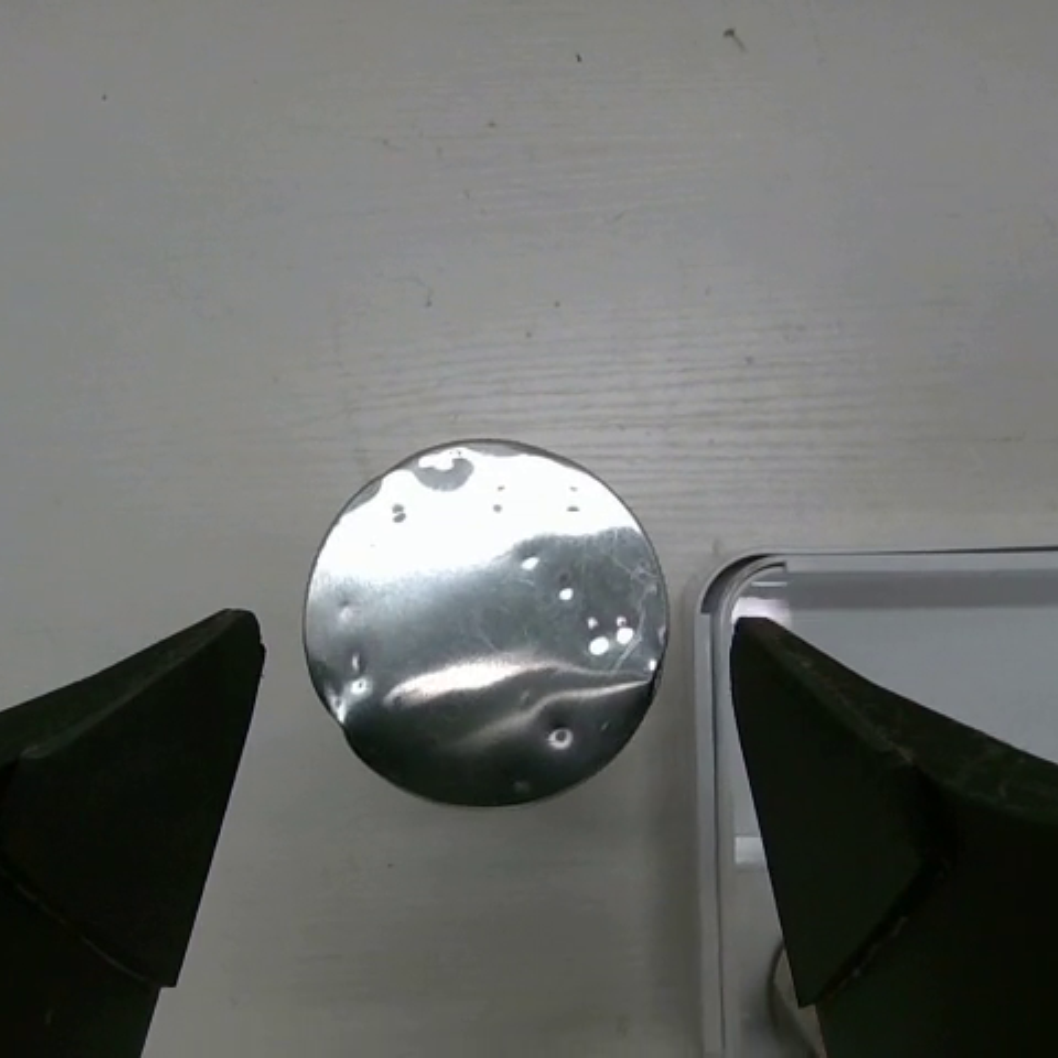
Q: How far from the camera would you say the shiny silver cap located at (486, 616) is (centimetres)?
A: 13.3 cm.
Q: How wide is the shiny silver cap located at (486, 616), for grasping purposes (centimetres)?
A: 5.6 cm.
